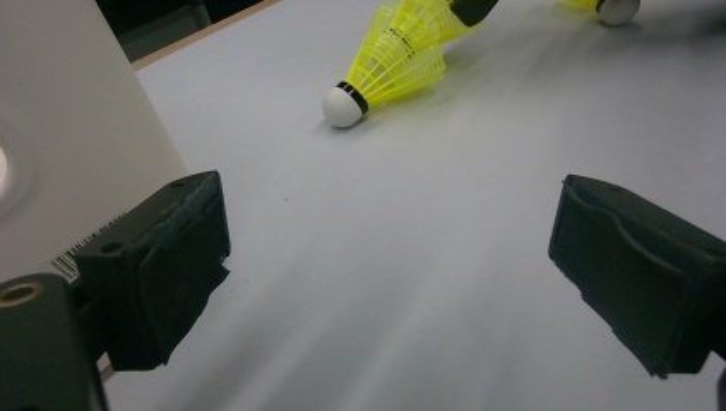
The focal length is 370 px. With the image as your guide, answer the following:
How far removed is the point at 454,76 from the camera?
0.928 ft

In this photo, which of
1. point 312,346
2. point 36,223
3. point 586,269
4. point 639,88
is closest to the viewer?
point 586,269

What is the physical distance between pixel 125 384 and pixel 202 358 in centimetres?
2.9

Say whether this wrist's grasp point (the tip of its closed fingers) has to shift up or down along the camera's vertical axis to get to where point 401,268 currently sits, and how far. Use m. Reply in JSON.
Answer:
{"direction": "down", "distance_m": 0.021}

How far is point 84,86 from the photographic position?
12.0 cm

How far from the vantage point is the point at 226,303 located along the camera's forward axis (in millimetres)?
160

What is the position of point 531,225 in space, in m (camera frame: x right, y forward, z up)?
(0.078, 0.169, -0.009)

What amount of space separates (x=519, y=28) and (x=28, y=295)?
1.247 ft

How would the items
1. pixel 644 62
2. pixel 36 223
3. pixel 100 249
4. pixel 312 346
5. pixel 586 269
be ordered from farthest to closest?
pixel 644 62 > pixel 312 346 > pixel 36 223 > pixel 586 269 > pixel 100 249

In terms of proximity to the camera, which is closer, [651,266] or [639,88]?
[651,266]

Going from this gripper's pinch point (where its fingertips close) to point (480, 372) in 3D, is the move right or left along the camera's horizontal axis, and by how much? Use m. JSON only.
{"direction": "right", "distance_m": 0.030}

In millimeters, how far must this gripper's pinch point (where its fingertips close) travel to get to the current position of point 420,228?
66

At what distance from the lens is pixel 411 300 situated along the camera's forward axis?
149mm

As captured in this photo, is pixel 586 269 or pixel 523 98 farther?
pixel 523 98

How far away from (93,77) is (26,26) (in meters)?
0.021

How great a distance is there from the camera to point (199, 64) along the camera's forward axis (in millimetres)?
377

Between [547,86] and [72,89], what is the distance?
264 mm

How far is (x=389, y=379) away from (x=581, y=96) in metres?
0.218

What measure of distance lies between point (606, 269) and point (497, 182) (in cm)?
11.9

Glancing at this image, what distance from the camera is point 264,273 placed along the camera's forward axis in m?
0.170

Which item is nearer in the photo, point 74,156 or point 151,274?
point 151,274

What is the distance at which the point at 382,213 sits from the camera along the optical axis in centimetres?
18.7

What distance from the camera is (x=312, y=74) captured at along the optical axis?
31.9cm

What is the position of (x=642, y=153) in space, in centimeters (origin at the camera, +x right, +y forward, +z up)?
(14.8, 19.3, 2.7)

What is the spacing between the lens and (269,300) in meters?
0.158

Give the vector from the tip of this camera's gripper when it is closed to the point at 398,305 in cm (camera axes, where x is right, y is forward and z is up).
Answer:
(0.4, 3.6, -3.4)

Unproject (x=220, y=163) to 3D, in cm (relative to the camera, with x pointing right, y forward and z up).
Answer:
(-9.1, 23.9, 2.7)
